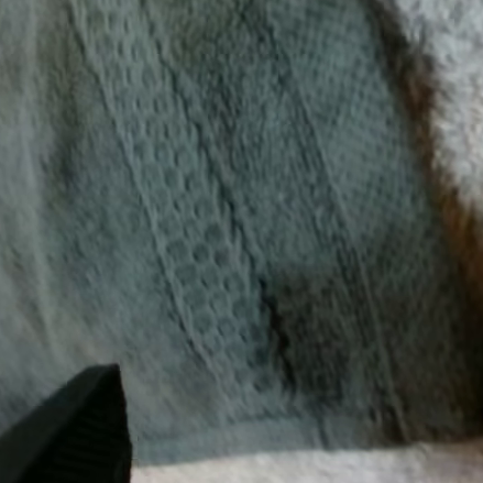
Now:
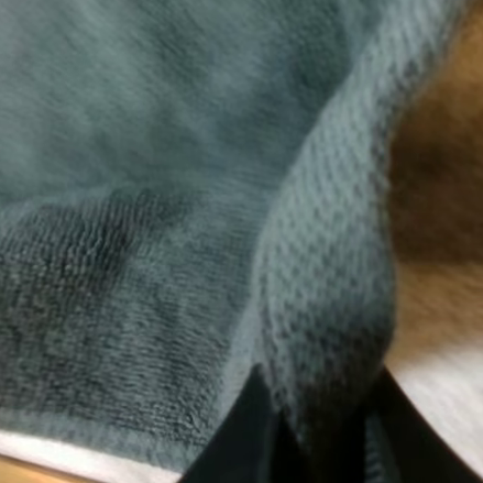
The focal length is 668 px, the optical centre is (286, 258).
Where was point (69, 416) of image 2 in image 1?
out of view
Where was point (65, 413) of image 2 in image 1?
out of view
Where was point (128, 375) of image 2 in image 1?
out of view
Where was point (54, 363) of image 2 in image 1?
out of view
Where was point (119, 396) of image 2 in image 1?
out of view
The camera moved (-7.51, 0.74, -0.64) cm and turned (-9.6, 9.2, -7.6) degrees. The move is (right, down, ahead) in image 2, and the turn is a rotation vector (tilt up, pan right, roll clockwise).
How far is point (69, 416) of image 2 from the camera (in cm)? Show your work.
Match in image 1: out of view, so can't triangulate
Depth ≈ 29.1 cm
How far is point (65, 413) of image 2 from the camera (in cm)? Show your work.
Match in image 1: out of view, so can't triangulate
Depth ≈ 29.2 cm
